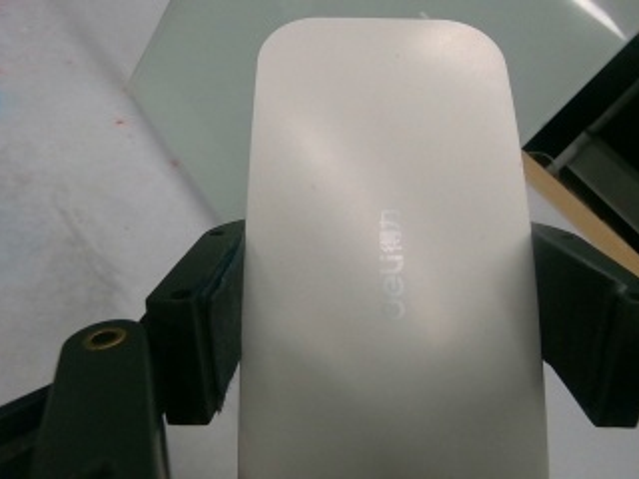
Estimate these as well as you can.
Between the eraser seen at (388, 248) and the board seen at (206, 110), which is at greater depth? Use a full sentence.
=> Between the eraser seen at (388, 248) and the board seen at (206, 110), the one lying at greater depth is the board.
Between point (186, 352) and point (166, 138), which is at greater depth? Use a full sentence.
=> Between point (186, 352) and point (166, 138), the one lying at greater depth is point (166, 138).
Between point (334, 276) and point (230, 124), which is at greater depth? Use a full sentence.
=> Between point (334, 276) and point (230, 124), the one lying at greater depth is point (230, 124).
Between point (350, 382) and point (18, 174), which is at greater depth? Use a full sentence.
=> Between point (350, 382) and point (18, 174), the one lying at greater depth is point (18, 174).
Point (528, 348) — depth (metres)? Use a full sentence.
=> The distance between the camera and point (528, 348) comes out to 0.084 meters.
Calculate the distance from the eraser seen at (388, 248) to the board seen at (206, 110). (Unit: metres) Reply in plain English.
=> Straight-line distance, the eraser seen at (388, 248) to the board seen at (206, 110): 0.203 meters.
